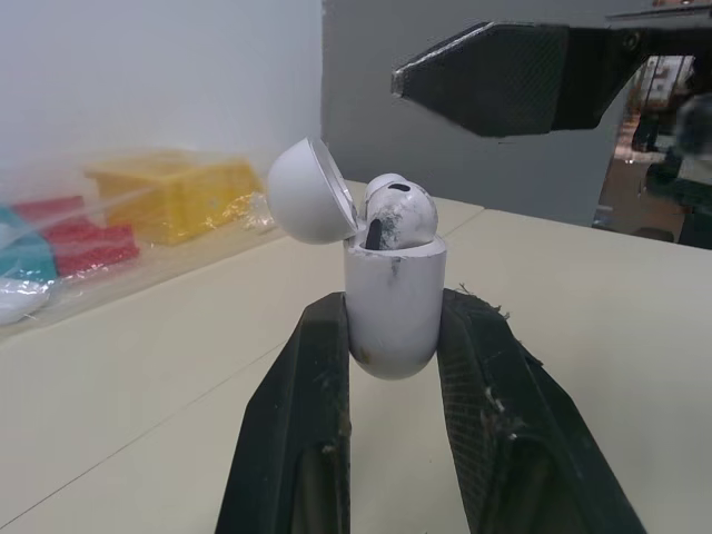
What's the grasp width for the domed white lid? In metres, please. Reply in plain English. -> Just about 0.015 m.
The domed white lid — depth? In metres, please. Reply in plain English. -> It's 0.079 m away.
